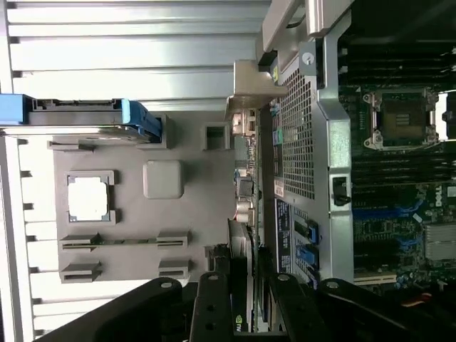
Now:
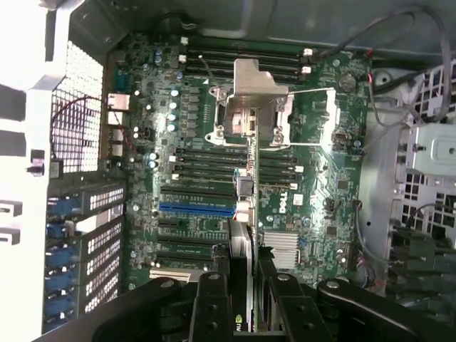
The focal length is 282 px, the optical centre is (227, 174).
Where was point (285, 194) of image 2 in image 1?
[439, 188]
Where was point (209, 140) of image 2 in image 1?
[367, 145]
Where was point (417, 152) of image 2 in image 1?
out of view
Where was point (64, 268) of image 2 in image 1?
hidden
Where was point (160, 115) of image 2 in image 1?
hidden
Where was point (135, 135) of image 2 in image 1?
hidden
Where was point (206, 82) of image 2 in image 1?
[359, 90]
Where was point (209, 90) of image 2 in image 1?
[362, 97]
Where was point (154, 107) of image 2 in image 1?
hidden
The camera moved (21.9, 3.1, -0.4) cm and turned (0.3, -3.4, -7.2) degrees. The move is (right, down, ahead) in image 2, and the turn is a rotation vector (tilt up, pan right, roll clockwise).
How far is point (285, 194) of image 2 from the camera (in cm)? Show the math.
Match in image 1: (439, 188)
Lens distortion: small
With the camera's turn undone = (439, 188) rotated by (-0.3, 3.4, 7.2) degrees = (463, 219)
Disparity in x = 463 − 285 = 178 px
Pixels from centre = 463 − 227 = 236 px
Depth = (focal length × move right − pixels from centre × move ahead) / disparity = (282 × 21.9 − 236 × (-0.4)) / 178 = (6175.8 − (-94.4)) / 178 = 6270.2 / 178 = 35.2 cm
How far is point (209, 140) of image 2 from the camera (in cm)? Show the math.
Match in image 1: (367, 145)
Lens distortion: small
With the camera's turn undone = (367, 145) rotated by (-0.3, 3.4, 7.2) degrees = (391, 165)
Disparity in x = 391 − 209 = 182 px
Pixels from centre = 391 − 227 = 164 px
Depth = (focal length × move right − pixels from centre × move ahead) / disparity = (282 × 21.9 − 164 × (-0.4)) / 182 = (6175.8 − (-65.6)) / 182 = 6241.4 / 182 = 34.3 cm
